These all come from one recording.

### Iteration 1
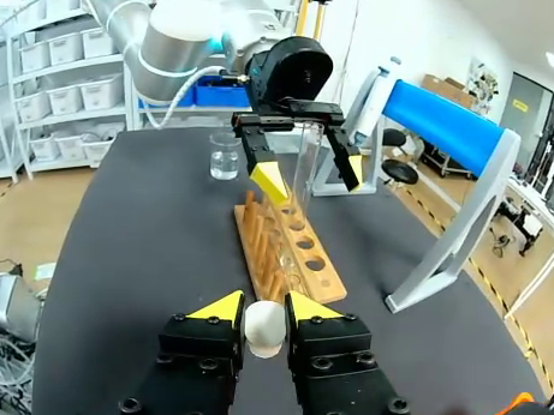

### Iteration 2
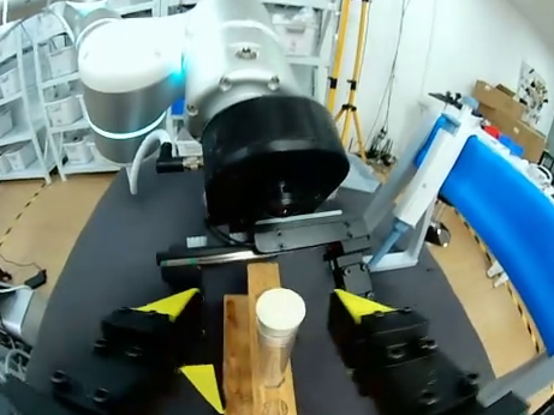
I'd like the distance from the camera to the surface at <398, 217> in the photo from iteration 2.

24.2 cm.

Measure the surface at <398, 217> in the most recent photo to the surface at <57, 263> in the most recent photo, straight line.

176.5 cm.

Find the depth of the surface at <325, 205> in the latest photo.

53.2 cm.

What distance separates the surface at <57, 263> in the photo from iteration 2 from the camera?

111.3 cm.

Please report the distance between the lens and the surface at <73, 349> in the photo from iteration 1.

18.6 cm.

